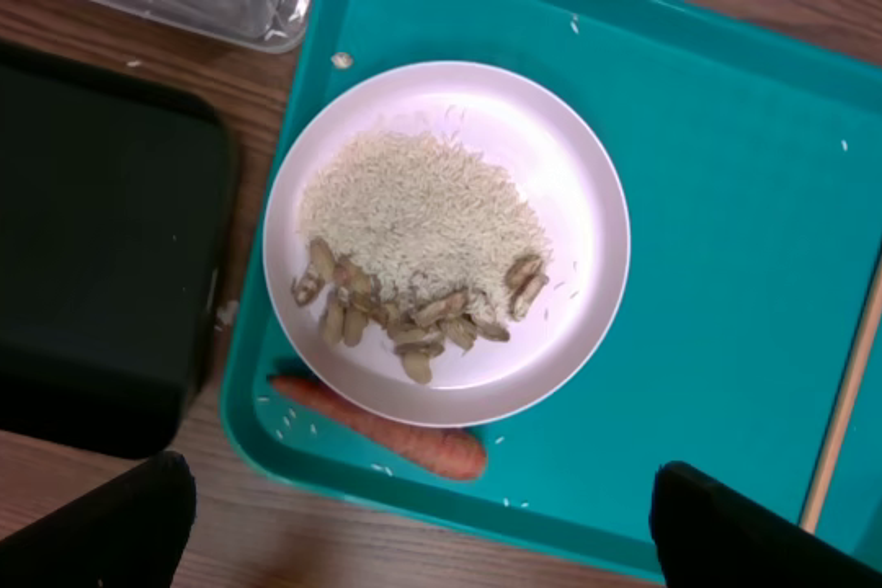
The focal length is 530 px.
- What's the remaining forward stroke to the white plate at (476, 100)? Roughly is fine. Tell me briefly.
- Approx. 21 centimetres.
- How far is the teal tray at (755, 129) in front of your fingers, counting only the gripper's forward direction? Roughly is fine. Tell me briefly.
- Still 22 centimetres.
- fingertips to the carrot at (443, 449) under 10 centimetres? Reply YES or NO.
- NO
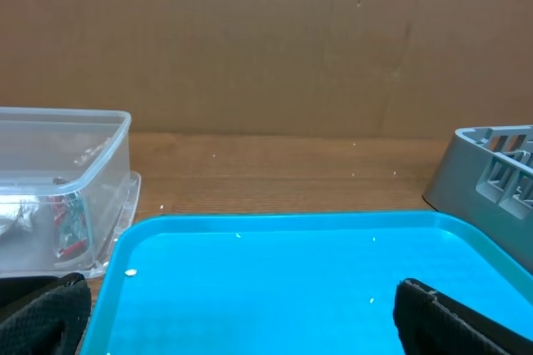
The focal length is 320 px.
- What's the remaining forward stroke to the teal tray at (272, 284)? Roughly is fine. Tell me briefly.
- Approx. 16 centimetres.
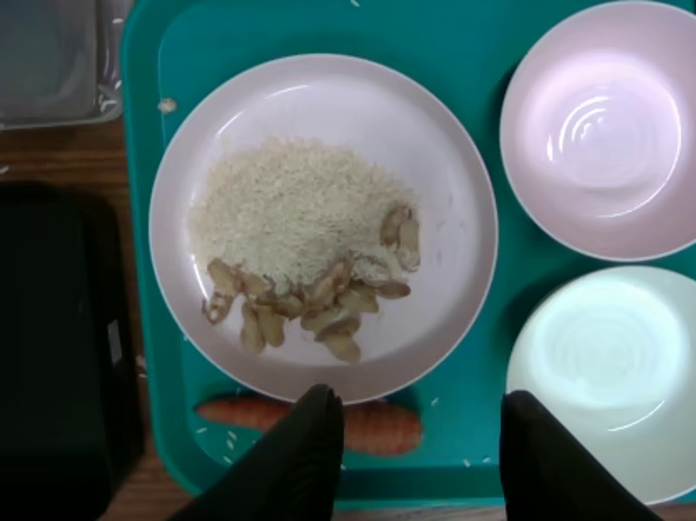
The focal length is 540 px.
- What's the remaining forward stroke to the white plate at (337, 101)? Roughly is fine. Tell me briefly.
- Approx. 22 centimetres.
